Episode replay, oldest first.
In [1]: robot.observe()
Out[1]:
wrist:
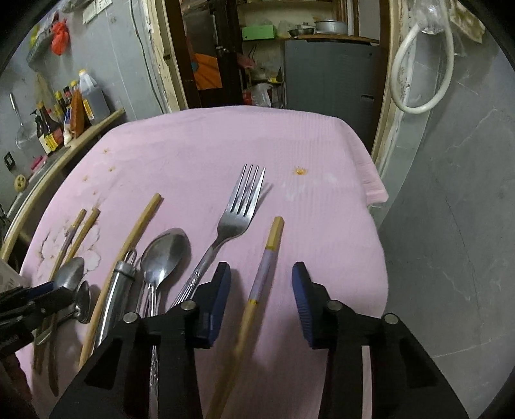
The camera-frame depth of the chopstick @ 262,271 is 121 millimetres.
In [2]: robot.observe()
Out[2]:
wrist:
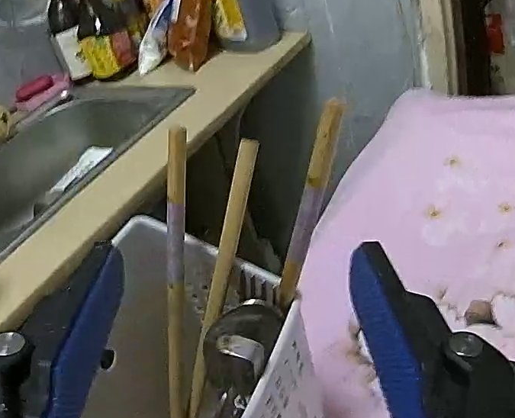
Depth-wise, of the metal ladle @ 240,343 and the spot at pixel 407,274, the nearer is the metal ladle @ 240,343.
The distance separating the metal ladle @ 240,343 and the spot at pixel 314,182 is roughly 76 millimetres.
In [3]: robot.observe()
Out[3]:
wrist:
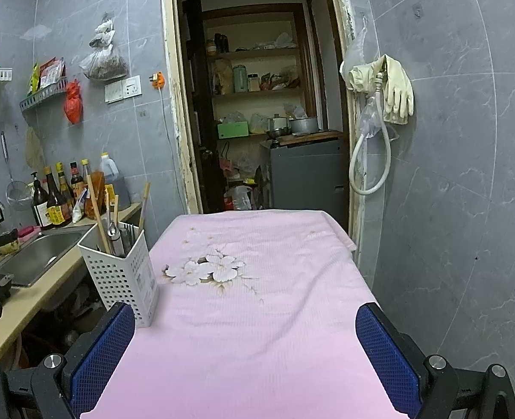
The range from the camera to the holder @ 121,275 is 345 millimetres.
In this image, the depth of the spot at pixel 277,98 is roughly 2208 millimetres.
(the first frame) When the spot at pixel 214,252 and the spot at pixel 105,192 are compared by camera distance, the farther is the spot at pixel 105,192.
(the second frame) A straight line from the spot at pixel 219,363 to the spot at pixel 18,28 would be 910 millimetres long.
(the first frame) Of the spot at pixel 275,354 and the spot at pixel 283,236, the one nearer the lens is the spot at pixel 275,354.
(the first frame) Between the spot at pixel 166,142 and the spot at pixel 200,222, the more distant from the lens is the spot at pixel 166,142.
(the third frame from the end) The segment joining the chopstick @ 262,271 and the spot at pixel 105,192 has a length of 221 millimetres.
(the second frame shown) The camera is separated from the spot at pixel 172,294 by 197 millimetres.
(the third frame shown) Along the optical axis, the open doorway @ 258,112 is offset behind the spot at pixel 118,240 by 1826 millimetres.
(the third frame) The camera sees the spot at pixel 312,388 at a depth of 264 millimetres.
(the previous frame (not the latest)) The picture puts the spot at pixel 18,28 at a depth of 837 millimetres.
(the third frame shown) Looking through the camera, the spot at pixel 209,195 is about 1882 millimetres away.
